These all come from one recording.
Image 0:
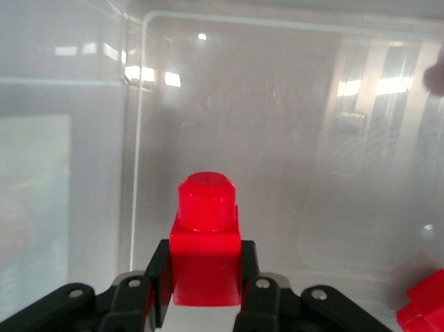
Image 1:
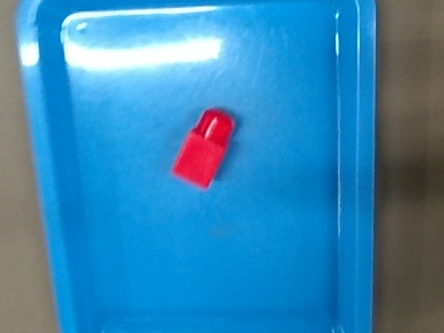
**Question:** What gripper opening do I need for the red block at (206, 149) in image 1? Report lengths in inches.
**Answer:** Roughly 1.3 inches.

